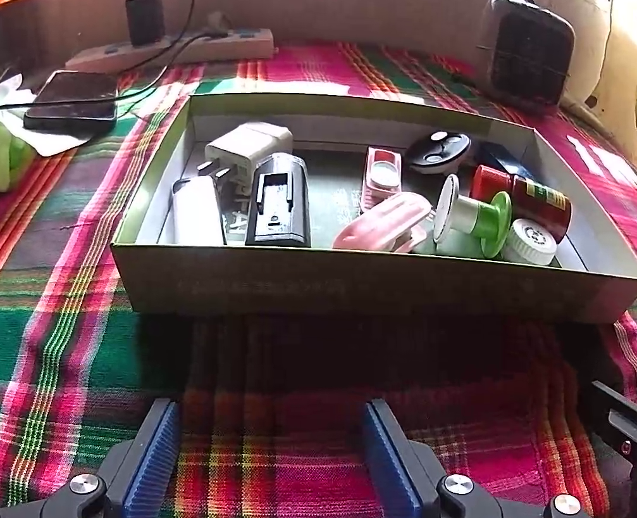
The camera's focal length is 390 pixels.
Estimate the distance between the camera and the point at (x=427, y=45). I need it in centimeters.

It's roughly 52.7 cm from the lens.

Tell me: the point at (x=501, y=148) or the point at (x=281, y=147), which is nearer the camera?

It's the point at (x=281, y=147).

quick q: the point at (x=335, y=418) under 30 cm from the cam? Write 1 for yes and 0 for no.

1

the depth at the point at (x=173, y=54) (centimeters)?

I'd estimate 38.9 cm.

